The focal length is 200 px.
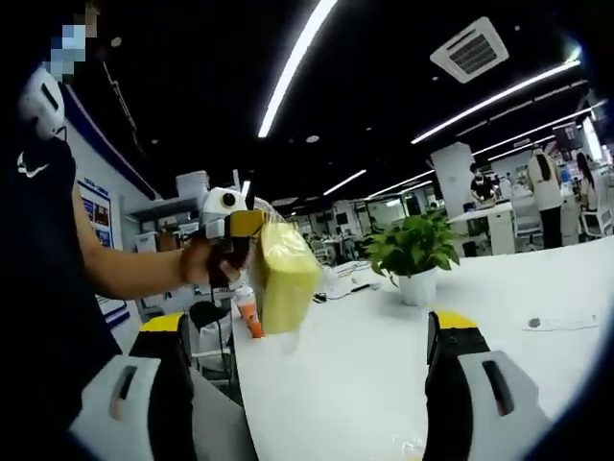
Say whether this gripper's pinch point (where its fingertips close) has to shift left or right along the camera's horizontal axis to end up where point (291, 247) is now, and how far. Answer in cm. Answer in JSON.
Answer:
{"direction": "left", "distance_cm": 2.5}

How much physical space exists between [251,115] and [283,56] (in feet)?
3.426

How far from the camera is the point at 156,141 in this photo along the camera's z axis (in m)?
2.106

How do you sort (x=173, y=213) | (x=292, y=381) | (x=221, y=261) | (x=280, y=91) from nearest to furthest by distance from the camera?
(x=221, y=261), (x=292, y=381), (x=280, y=91), (x=173, y=213)

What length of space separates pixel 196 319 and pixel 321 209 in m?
5.048

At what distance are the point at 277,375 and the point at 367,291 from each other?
2.104 feet

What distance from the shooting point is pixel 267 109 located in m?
2.188

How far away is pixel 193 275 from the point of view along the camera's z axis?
0.276 m

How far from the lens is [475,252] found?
251.4 centimetres

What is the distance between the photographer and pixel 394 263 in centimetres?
63.5

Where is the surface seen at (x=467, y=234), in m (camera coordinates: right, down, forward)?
(2.980, 0.149, 2.924)

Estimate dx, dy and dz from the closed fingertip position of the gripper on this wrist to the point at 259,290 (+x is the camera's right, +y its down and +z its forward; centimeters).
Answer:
(-5.2, -0.3, 3.1)

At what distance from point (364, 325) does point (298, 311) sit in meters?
0.562

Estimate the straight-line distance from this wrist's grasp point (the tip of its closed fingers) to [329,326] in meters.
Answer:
0.638

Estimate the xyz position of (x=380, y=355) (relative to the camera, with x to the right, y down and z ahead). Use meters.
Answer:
(0.183, 0.327, 0.414)

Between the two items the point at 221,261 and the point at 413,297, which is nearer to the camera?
the point at 221,261

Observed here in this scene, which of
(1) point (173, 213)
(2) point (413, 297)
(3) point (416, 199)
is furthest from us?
(3) point (416, 199)

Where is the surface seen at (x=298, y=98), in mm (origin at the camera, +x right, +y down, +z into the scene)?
(-124, -1675, 2260)

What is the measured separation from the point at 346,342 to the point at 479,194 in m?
3.962

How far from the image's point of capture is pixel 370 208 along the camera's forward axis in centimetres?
560.5

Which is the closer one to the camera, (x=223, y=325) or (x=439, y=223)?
(x=439, y=223)

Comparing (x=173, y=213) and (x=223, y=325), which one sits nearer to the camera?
(x=223, y=325)

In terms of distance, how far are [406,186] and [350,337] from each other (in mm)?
5713

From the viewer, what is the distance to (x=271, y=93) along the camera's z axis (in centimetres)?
202.3

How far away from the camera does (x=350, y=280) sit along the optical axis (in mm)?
1210

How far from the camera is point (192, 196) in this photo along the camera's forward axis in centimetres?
192.0

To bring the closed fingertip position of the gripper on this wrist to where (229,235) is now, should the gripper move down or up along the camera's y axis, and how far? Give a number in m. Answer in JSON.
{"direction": "up", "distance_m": 0.045}
